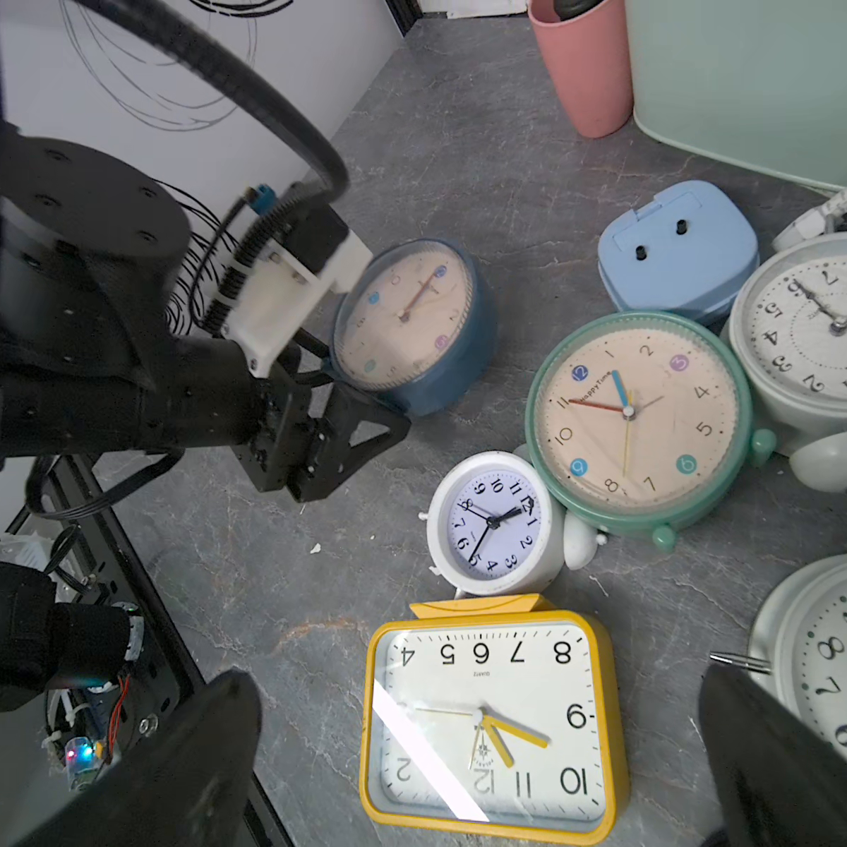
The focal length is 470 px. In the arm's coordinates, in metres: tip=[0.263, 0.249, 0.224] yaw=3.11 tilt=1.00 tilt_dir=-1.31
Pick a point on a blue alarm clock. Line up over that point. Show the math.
Blue alarm clock: at (677, 251)
Going straight down, the gripper lands at: (629, 686)
Offset right in the picture ~ 0.068 m
Offset up in the picture ~ 0.239 m
Picture right, in the arm's axes = (cos(yaw), sin(yaw)) = (cos(3.11), sin(3.11)) = (-1.000, 0.032)
Picture up, in the arm's axes = (-sin(yaw), cos(yaw)) = (-0.032, -1.000)
Move = offset right * picture right + offset up * picture up = 0.068 * (-1.000, 0.032) + 0.239 * (-0.032, -1.000) = (-0.076, -0.237) m
Target = tip + move = (0.263, 0.249) + (-0.076, -0.237) = (0.187, 0.012) m
Distance to move = sqrt((-0.076)**2 + (-0.237)**2) = 0.249 m
Already lined up (within 0.02 m)? 0.249 >= 0.02, so no
